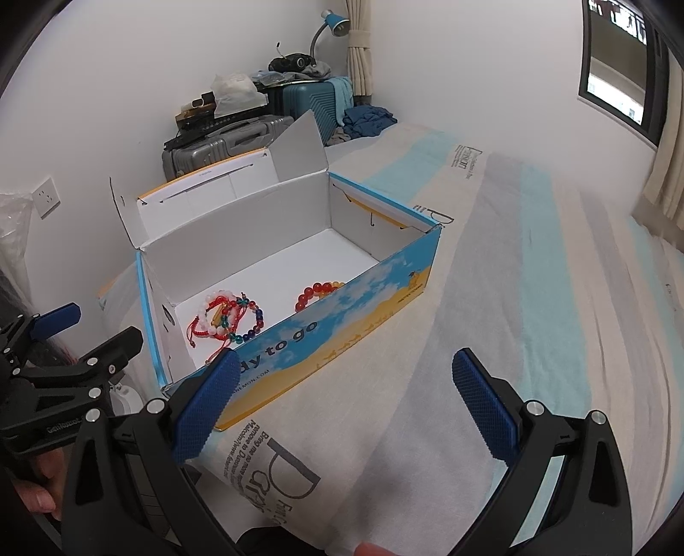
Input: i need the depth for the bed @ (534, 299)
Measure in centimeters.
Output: 39.2 centimeters.
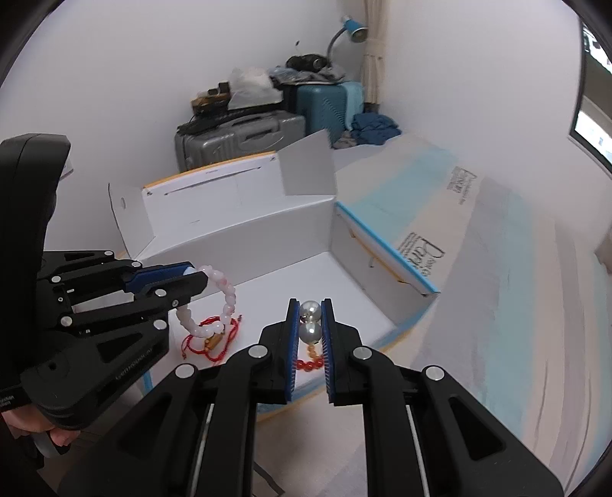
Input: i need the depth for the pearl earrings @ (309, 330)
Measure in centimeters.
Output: 11.6 centimeters.
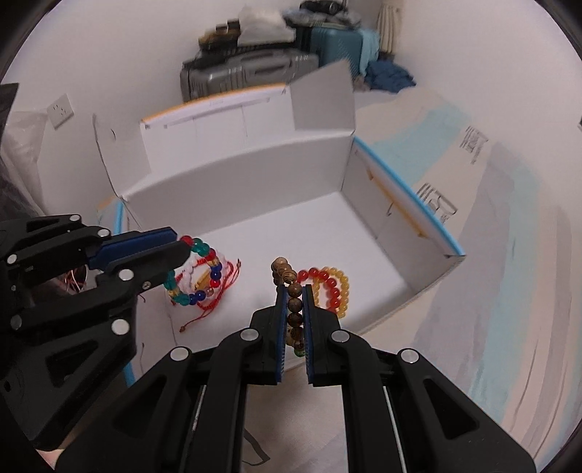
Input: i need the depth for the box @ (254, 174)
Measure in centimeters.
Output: 29.0 centimeters.
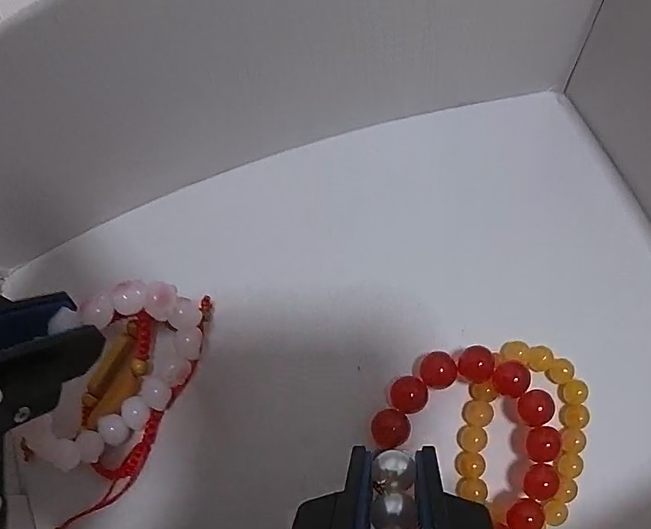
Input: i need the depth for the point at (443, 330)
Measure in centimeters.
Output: 18.1 centimeters.
